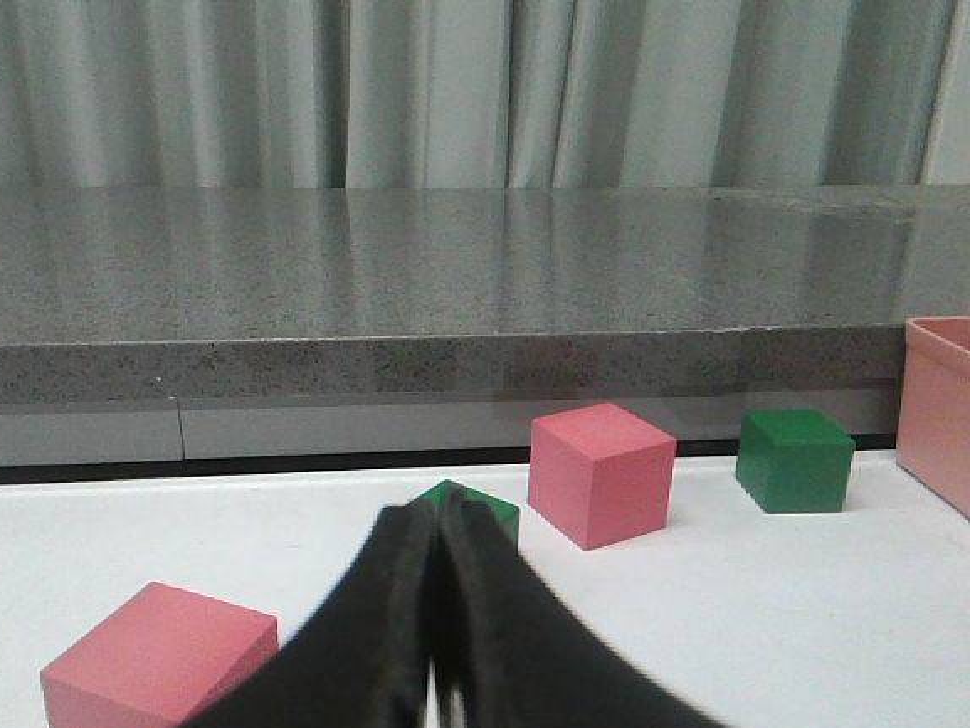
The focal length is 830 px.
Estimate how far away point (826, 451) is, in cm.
49.0
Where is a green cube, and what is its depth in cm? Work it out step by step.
Pixel: (796, 454)
Endpoints: (737, 460), (849, 460)
Size in the image = 849 - 737 = 112 px
True size ≈ 6.6 cm
Depth = focal length × true size / size in the image = 830 × 6.6 / 112 = 48.9 cm
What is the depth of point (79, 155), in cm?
103.8
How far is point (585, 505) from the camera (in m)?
0.461
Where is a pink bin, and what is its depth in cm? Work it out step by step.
Pixel: (933, 419)
Endpoints: (933, 318), (933, 490)
Size in the image = 490 - 318 = 172 px
True size ≈ 10.9 cm
Depth = focal length × true size / size in the image = 830 × 10.9 / 172 = 52.6 cm
